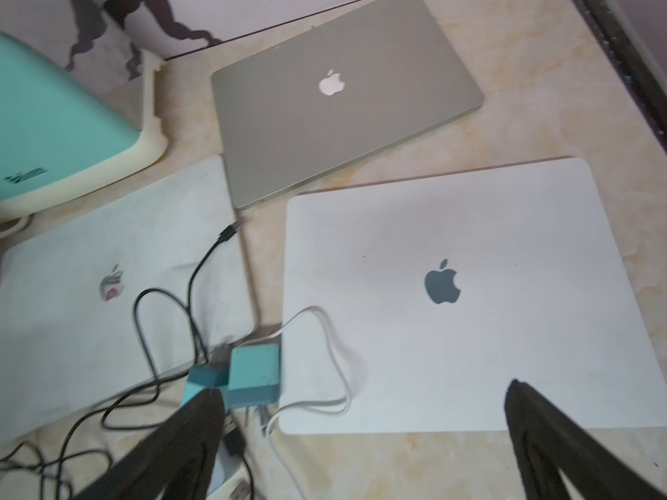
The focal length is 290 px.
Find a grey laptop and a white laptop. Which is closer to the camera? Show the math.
Grey laptop: pixel (380, 53), depth ≈ 36.9 cm
White laptop: pixel (464, 275), depth ≈ 27.0 cm
Comparison: 27.0 < 36.9
Answer: white laptop
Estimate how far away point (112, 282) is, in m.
0.327
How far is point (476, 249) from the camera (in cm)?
27.6
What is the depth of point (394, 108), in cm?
34.0
